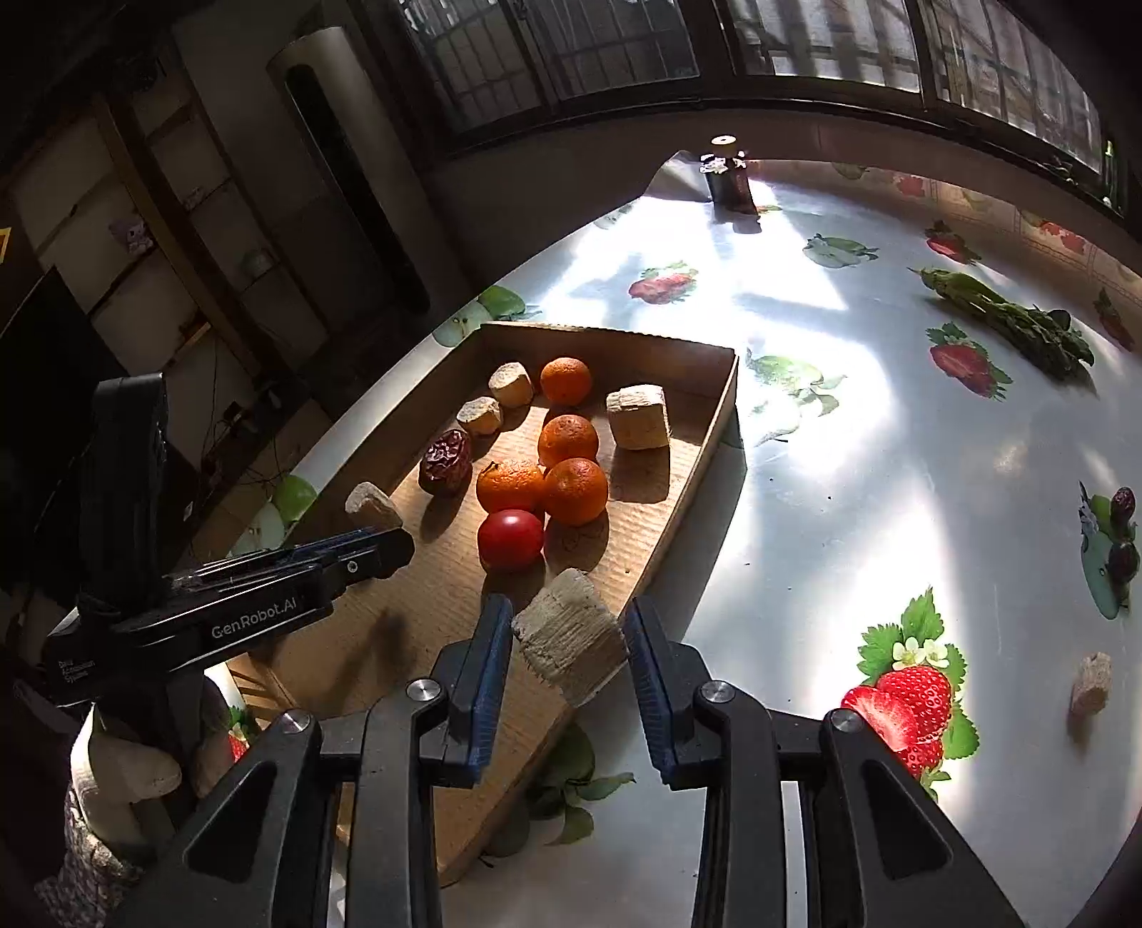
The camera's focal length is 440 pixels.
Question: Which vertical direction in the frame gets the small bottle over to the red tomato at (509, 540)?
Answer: down

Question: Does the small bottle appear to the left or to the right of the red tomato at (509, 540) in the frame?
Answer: right

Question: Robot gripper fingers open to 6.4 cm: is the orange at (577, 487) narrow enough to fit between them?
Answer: Yes

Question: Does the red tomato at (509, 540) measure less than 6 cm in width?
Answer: Yes

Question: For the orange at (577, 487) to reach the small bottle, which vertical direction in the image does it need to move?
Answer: up

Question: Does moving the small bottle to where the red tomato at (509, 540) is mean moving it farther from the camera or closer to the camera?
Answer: closer

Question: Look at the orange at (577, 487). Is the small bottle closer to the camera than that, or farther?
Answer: farther

